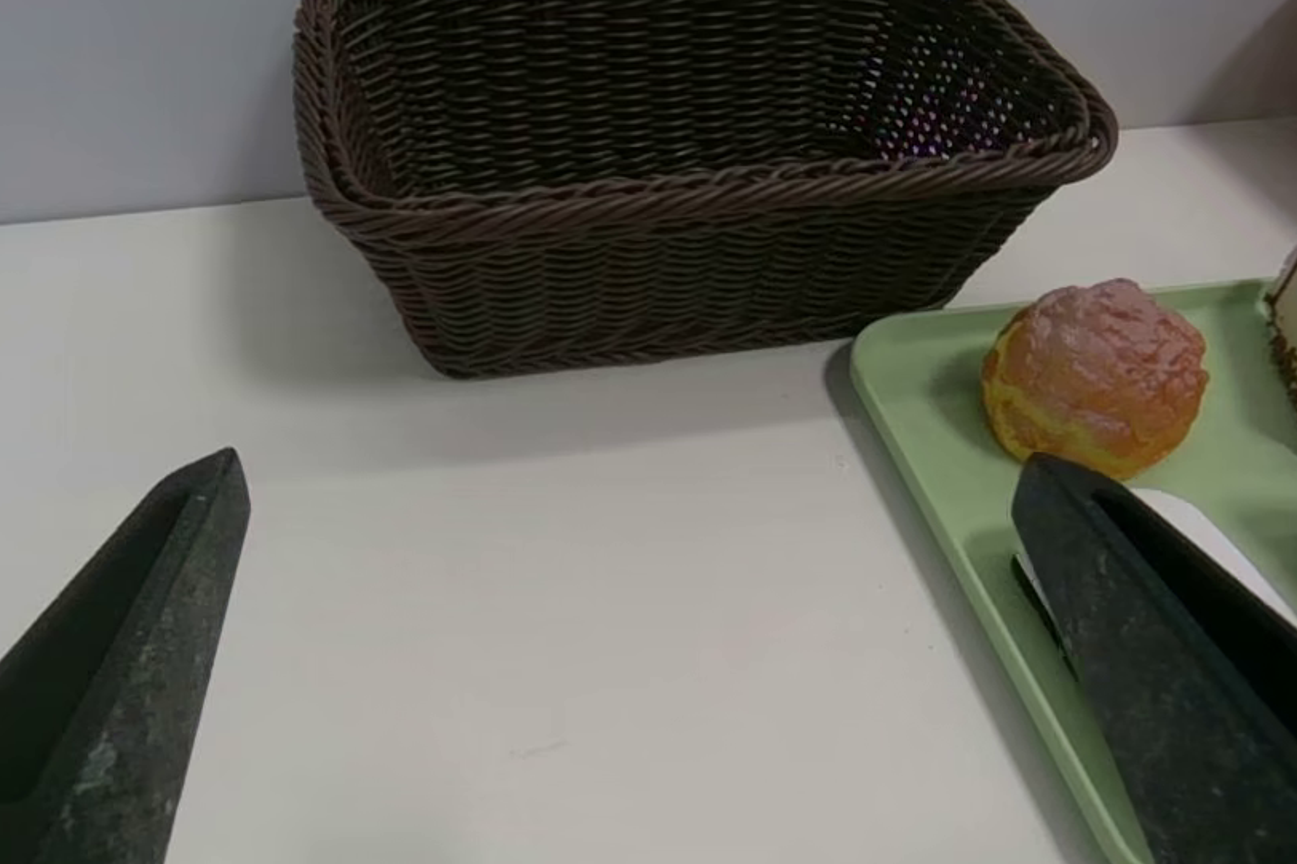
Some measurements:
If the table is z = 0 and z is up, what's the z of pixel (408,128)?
around 43 millimeters
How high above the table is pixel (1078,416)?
around 34 millimeters
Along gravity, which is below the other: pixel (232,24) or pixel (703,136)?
pixel (703,136)
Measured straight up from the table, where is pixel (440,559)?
around 0 millimeters
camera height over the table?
around 278 millimeters
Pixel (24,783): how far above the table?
around 210 millimeters
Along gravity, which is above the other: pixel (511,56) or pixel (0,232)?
pixel (511,56)
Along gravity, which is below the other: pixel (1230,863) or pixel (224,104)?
pixel (224,104)
